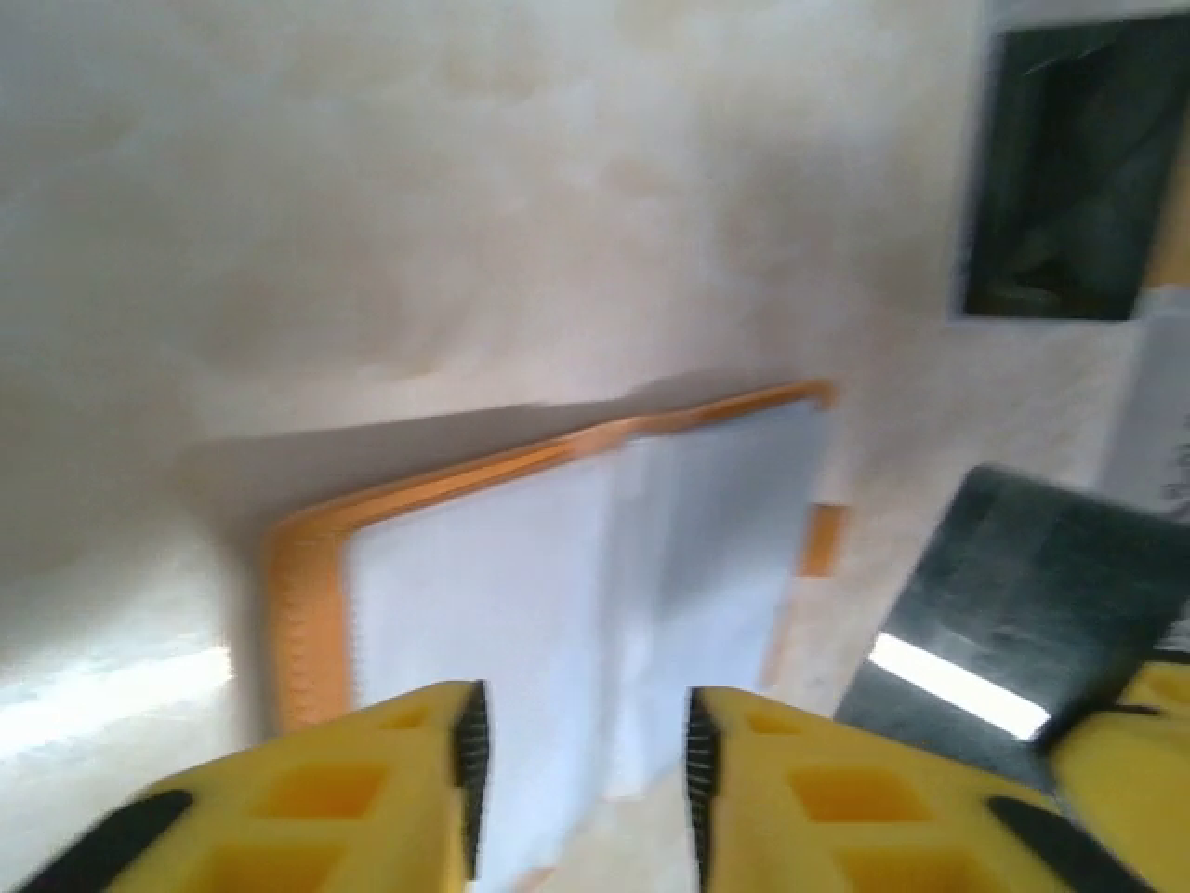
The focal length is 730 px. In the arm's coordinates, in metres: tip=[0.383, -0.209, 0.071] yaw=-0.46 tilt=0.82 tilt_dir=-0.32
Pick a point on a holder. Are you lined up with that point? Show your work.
Holder: pixel (558, 596)
Where the gripper would land, going straight down: (417, 607)
Error right in the image ≈ 0.030 m
Error up in the image ≈ -0.011 m
Image right, in the arm's axes = (cos(yaw), sin(yaw)) = (cos(-0.46), sin(-0.46)) = (0.896, -0.444)
Image up, in the arm's axes = (-sin(yaw), cos(yaw)) = (0.444, 0.896)
Move = error right · image right + error up · image up = 0.030 · (0.896, -0.444) + (-0.011) · (0.444, 0.896) = (0.022, -0.023) m
New position = tip + move = (0.383, -0.209) + (0.022, -0.023) = (0.405, -0.232) m
Length of the move = √(0.022² + (-0.023)²) = 0.032 m
Lined up (within 0.02 m)? 0.032 ≥ 0.02, so no
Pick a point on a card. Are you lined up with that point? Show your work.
Card: pixel (1014, 586)
Where the gripper would land, going straight down: (417, 607)
Error right in the image ≈ 0.092 m
Error up in the image ≈ -0.009 m (measured in the arm's xy plane; from this camera angle, the point appears above the landing spot)
Image right, in the arm's axes = (cos(yaw), sin(yaw)) = (cos(-0.46), sin(-0.46)) = (0.896, -0.444)
Image up, in the arm's axes = (-sin(yaw), cos(yaw)) = (0.444, 0.896)
Move = error right · image right + error up · image up = 0.092 · (0.896, -0.444) + (-0.009) · (0.444, 0.896) = (0.078, -0.049) m
New position = tip + move = (0.383, -0.209) + (0.078, -0.049) = (0.461, -0.258) m
Length of the move = √(0.078² + (-0.049)²) = 0.092 m
Lined up (within 0.02 m)? 0.092 ≥ 0.02, so no
